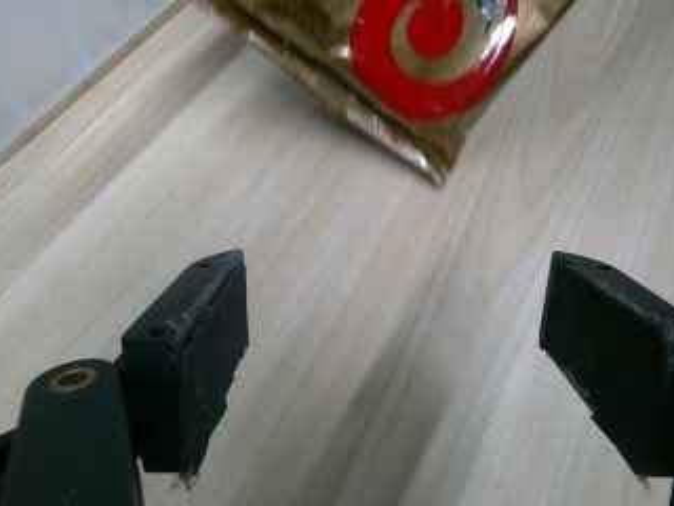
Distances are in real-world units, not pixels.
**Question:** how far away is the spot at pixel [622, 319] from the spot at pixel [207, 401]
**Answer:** 2.8 inches.

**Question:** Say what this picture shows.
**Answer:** It shows an open black gripper above a light wood-grain surface, with part of a gold and red packet lying at the top.

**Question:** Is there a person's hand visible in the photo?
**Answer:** No, there is no hand in view.

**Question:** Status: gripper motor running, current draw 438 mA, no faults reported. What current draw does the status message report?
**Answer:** 438 mA

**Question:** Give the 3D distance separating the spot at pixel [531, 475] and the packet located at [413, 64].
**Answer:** 4.9 inches.

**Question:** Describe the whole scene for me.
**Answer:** Two dark gripper fingers reach in from the left and right sides over a pale wood-grain surface. A shiny gold packet with a red circular design lies at the top, partly cut off by the edge of the photo. A pale grey area shows in the top left corner.

